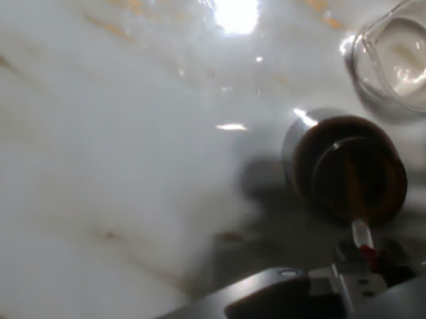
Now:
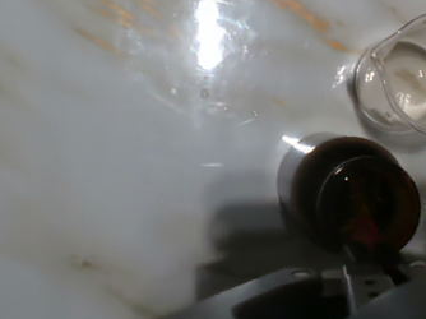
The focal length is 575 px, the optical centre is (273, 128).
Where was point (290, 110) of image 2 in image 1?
[291, 86]
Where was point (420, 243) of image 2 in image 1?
[417, 207]
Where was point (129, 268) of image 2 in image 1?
[148, 236]
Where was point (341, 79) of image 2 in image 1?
[339, 55]
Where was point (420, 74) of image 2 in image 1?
[417, 47]
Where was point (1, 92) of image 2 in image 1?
[23, 78]
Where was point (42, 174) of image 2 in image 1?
[65, 153]
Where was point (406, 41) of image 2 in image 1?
[401, 17]
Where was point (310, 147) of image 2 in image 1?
[310, 124]
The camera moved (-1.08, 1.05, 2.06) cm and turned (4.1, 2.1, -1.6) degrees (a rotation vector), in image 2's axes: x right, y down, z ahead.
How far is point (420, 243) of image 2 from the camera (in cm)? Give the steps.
Same point in image 1: (417, 207)
Lens distortion: small
Without the rotation = (417, 207) rotated by (-4.1, -2.1, 1.6) degrees = (394, 252)
Disparity in x = 394 - 420 = -26 px
Pixels from centre = 394 - 273 = 121 px
Depth = (focal length · move right - pixels from centre · move ahead) / disparity = (575 · (-1.08) - 121 · 2.06) / (-26) = (-621 - 249.26) / (-26) = -870.26 / (-26) = 33.5 cm
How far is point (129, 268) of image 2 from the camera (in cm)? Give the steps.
Same point in image 1: (148, 236)
Lens distortion: small
Without the rotation = (148, 236) rotated by (-4.1, -2.1, 1.6) degrees = (120, 276)
Disparity in x = 120 - 129 = -9 px, too small to triangulate
Depth by eye ≈ 32.5 cm
